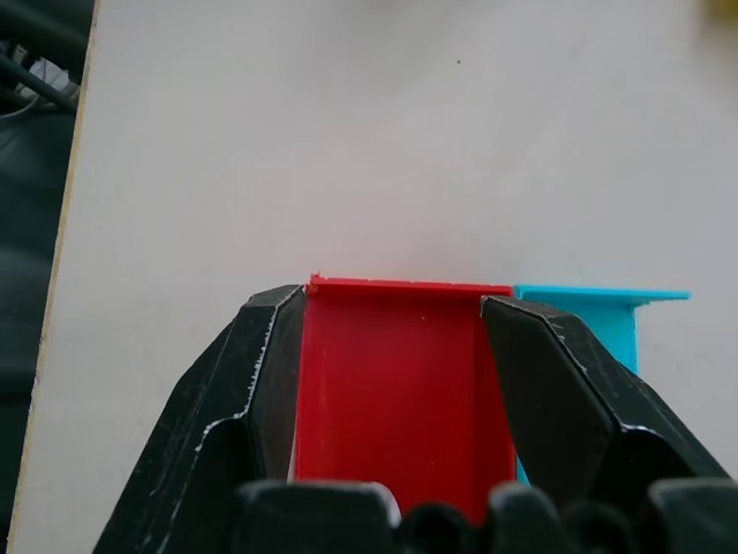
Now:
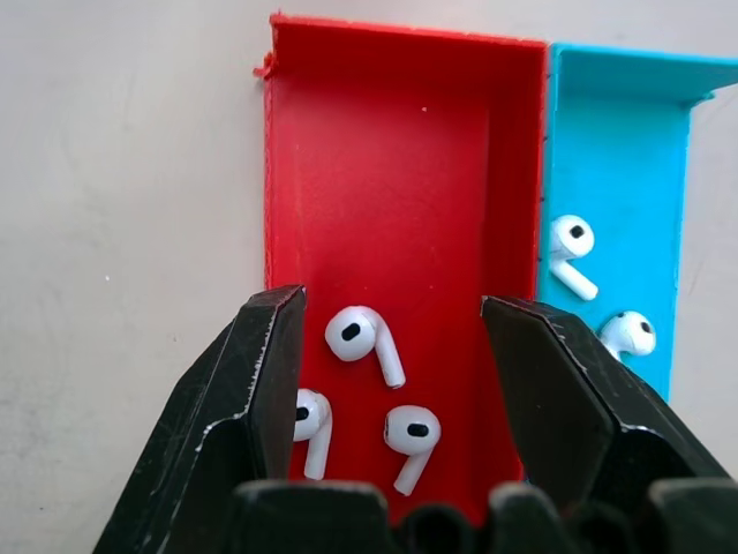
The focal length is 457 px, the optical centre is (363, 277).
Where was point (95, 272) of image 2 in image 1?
hidden
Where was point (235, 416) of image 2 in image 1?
on the gripper
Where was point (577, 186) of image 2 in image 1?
hidden
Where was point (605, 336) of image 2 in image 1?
hidden
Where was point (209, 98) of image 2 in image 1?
hidden
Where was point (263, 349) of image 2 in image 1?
on the gripper
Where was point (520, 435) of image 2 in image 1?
on the gripper
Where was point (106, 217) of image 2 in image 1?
hidden
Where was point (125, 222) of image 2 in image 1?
hidden
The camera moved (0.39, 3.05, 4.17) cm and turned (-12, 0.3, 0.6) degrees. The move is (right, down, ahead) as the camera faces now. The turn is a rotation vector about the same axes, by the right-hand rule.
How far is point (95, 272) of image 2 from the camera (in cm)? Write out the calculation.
In image 1: hidden, so can't triangulate
Estimated depth ≈ 13.6 cm
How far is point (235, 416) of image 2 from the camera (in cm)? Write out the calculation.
In image 1: it moves with the camera, so can't triangulate
Estimated depth ≈ 6.0 cm
